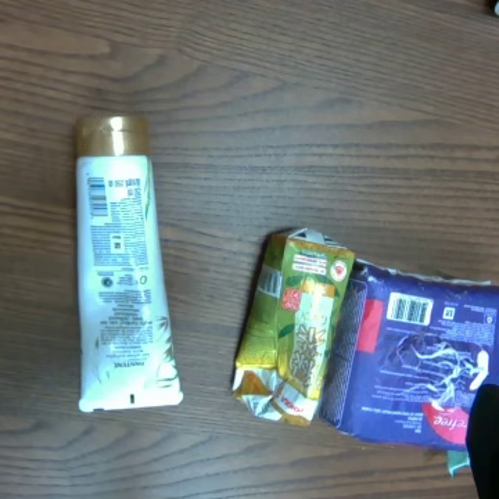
**Is the separation between the purple Carefree pack and the tool tip below 20 cm?
1: No 2: Yes**
1

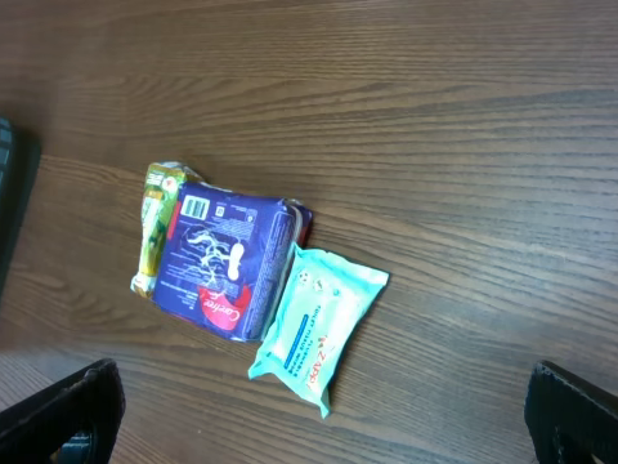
**Is the separation between the purple Carefree pack and the tool tip below 70 cm?
1: Yes 2: No**
1

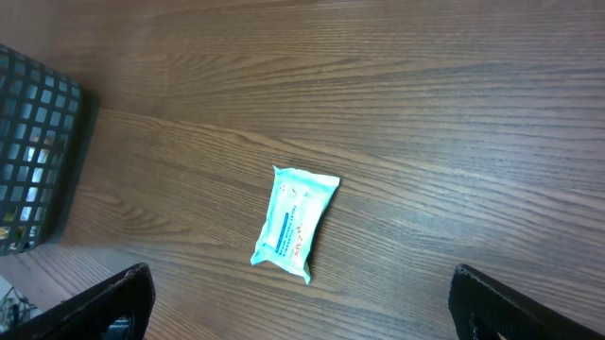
**Is the separation between the pale green plastic pouch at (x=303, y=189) and the tool tip below 20 cm?
1: No 2: Yes**
1

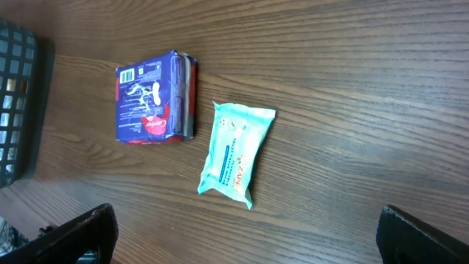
**Is the separation between the barcode at (x=126, y=74) and the tool tip below 16 cm?
1: Yes 2: No**
2

